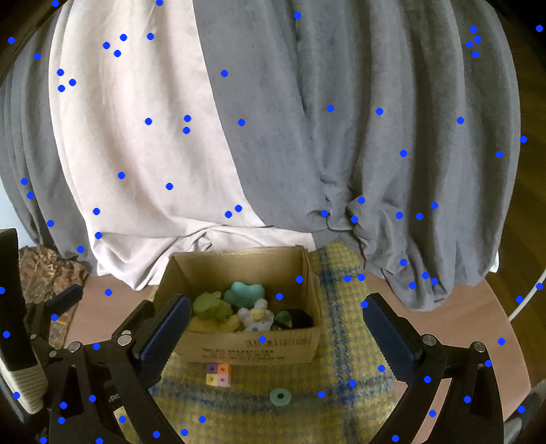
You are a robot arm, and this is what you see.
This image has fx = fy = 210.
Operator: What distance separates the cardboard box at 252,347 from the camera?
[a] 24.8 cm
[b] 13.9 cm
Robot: a
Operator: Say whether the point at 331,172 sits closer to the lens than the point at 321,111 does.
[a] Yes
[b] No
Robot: b
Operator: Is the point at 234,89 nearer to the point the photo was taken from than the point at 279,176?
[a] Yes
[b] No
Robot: a
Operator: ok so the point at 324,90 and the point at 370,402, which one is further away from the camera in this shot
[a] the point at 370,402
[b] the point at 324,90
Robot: b
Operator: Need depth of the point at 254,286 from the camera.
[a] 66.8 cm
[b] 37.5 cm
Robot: b
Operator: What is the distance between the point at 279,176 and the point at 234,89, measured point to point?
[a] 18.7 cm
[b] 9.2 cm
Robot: a
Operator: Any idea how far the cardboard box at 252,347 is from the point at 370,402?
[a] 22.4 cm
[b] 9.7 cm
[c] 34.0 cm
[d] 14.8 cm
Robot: a
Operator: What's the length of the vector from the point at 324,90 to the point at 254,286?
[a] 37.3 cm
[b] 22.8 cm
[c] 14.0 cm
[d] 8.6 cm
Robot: a
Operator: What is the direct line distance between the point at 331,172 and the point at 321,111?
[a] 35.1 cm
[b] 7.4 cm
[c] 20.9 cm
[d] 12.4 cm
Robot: d
